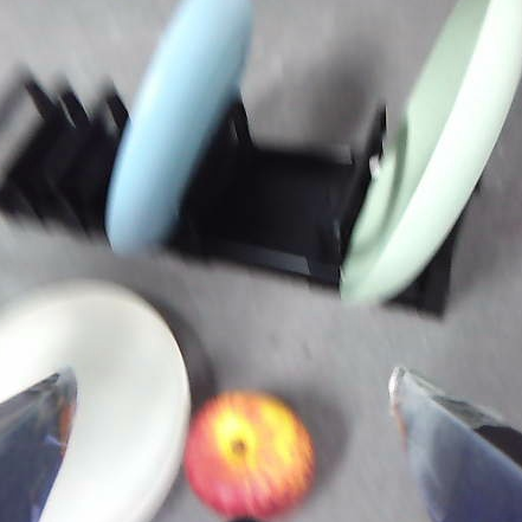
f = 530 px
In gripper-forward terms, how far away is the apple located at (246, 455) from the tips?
12 cm

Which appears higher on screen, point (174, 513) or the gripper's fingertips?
the gripper's fingertips

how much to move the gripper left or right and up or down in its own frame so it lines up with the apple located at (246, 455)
1 cm right, 12 cm down

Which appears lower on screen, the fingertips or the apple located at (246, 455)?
the apple located at (246, 455)

